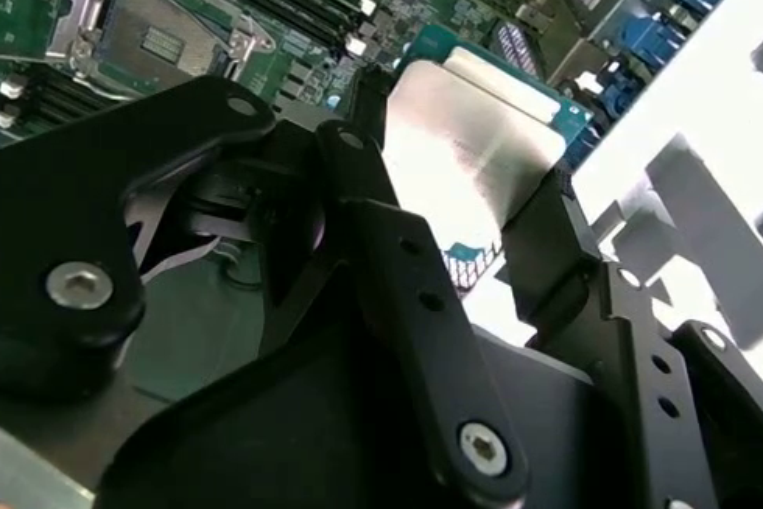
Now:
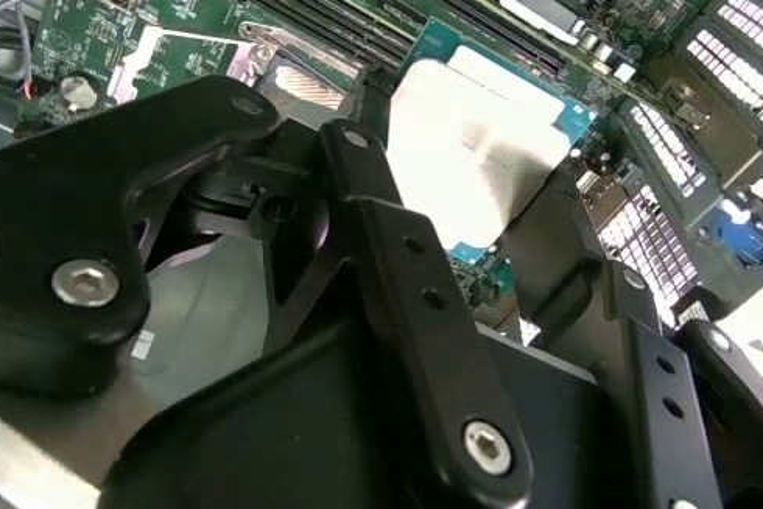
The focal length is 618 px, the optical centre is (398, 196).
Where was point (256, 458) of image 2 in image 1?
on the gripper
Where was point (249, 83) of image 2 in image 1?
[96, 6]
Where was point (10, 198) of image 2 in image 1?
on the gripper
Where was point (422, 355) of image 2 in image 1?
on the gripper
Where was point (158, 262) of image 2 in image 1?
on the gripper
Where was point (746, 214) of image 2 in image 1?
hidden
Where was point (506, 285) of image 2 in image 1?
hidden
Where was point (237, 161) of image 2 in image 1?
on the gripper
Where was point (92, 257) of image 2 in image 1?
on the gripper
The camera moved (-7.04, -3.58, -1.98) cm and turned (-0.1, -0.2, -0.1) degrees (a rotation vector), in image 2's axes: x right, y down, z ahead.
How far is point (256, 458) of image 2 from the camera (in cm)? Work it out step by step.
In image 1: it moves with the camera, so can't triangulate
Estimated depth ~ 6.0 cm
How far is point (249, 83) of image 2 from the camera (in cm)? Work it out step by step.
In image 1: (96, 6)
Lens distortion: small
With the camera's turn undone = (96, 6) rotated by (0.1, 0.2, 0.1) degrees = (99, 5)
Parallax in x = 99 - 249 = -150 px
Pixels from centre = 99 - 398 = -299 px
Depth = (focal length * move right - pixels from centre * move ahead) / parallax = (618 * (-7.04) - (-299) * (-1.98)) / (-150) = (-4350.72 - 592.02) / (-150) = -4942.74 / (-150) = 33.0 cm
